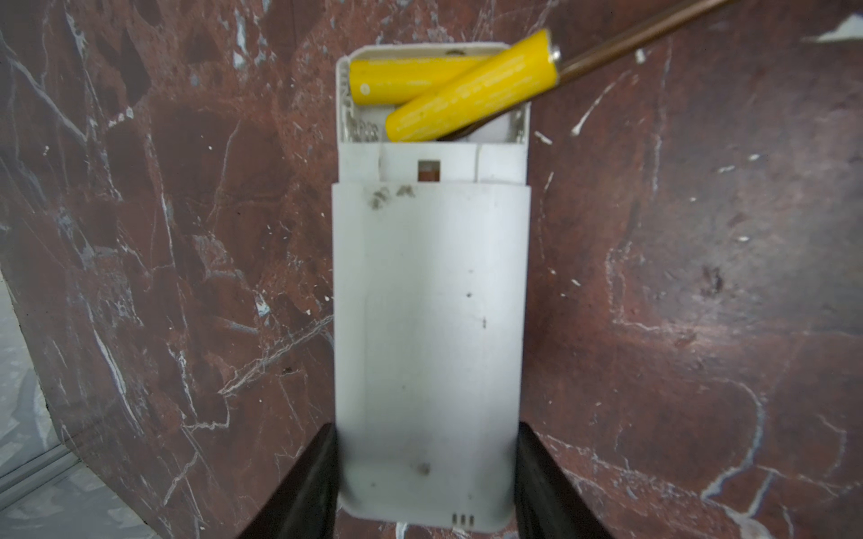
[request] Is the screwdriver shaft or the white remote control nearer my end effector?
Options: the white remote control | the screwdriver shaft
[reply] the white remote control
